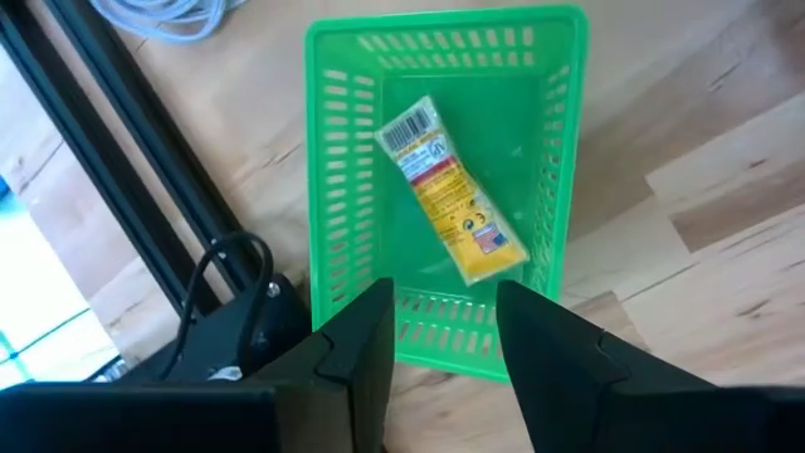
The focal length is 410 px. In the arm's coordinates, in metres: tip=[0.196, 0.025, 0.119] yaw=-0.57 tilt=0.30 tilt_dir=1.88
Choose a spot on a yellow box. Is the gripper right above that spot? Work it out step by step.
Yellow box: at (454, 206)
Going straight down, the gripper lands at: (472, 237)
Offset right in the image ~ -0.008 m
Offset up in the image ~ 0.015 m
Image right, in the arm's axes = (cos(yaw), sin(yaw)) = (cos(-0.57), sin(-0.57)) = (0.842, -0.540)
Image up, in the arm's axes = (-sin(yaw), cos(yaw)) = (0.540, 0.842)
Move = offset right * image right + offset up * image up = -0.008 * (0.842, -0.540) + 0.015 * (0.540, 0.842) = (0.001, 0.017) m
New position = tip + move = (0.196, 0.025) + (0.001, 0.017) = (0.197, 0.042) m
Length of the move = sqrt(0.001**2 + 0.017**2) = 0.017 m
Lined up (within 0.02 m)? 0.017 < 0.02, so yes
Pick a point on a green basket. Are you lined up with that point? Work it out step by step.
Green basket: at (330, 189)
Going straight down, the gripper lands at: (472, 237)
Offset right in the image ~ -0.066 m
Offset up in the image ~ 0.024 m
Image right, in the arm's axes = (cos(yaw), sin(yaw)) = (cos(-0.57), sin(-0.57)) = (0.842, -0.540)
Image up, in the arm's axes = (-sin(yaw), cos(yaw)) = (0.540, 0.842)
Move = offset right * image right + offset up * image up = -0.066 * (0.842, -0.540) + 0.024 * (0.540, 0.842) = (-0.043, 0.056) m
New position = tip + move = (0.196, 0.025) + (-0.043, 0.056) = (0.153, 0.081) m
Length of the move = sqrt((-0.043)**2 + 0.056**2) = 0.071 m
Lined up (within 0.02 m)? 0.071 >= 0.02, so no
